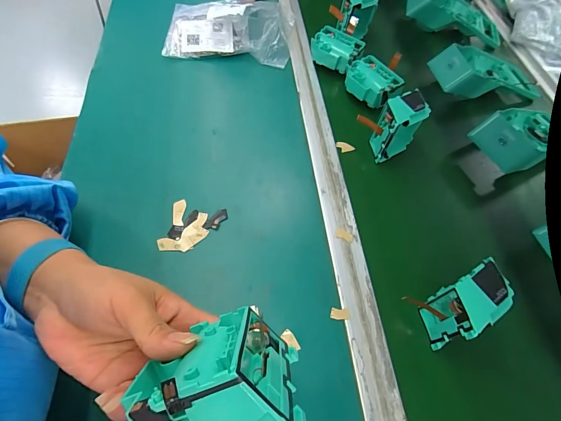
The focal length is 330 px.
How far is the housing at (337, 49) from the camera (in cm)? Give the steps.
Endpoints: (311, 38), (356, 59)
Physical size ~ 8.1 cm
Size in the image = sqrt((356 - 311)**2 + (59 - 38)**2) = 50 px
Depth = focal length * physical size / size in the image = 330 * 8.1 / 50 = 53.5 cm
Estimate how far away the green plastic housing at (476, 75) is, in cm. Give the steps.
Endpoints: (428, 68), (534, 84)
Physical size ~ 17.9 cm
Size in the image = sqrt((534 - 428)**2 + (84 - 68)**2) = 107 px
Depth = focal length * physical size / size in the image = 330 * 17.9 / 107 = 55.2 cm
